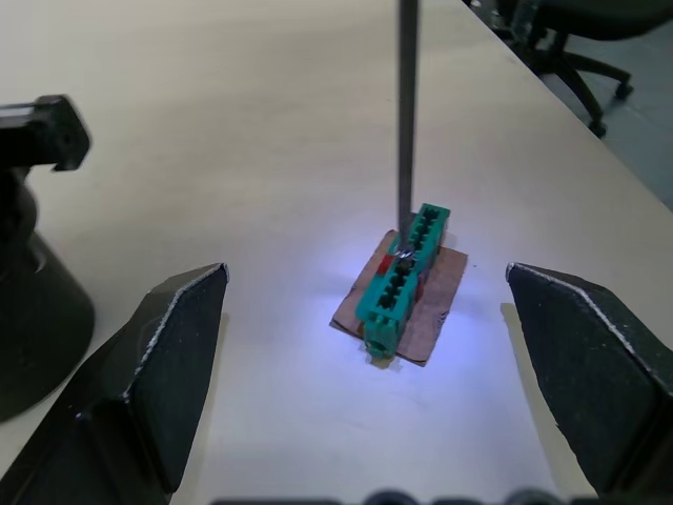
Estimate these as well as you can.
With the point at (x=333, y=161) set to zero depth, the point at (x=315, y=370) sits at -5.6 cm.
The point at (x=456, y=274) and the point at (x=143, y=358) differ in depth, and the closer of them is the point at (x=143, y=358).
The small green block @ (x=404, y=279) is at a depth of 10.5 cm.
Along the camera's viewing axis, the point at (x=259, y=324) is 11.3 cm out.
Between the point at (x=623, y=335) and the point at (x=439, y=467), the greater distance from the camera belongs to the point at (x=439, y=467).
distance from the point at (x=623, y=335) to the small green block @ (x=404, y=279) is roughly 5.0 cm
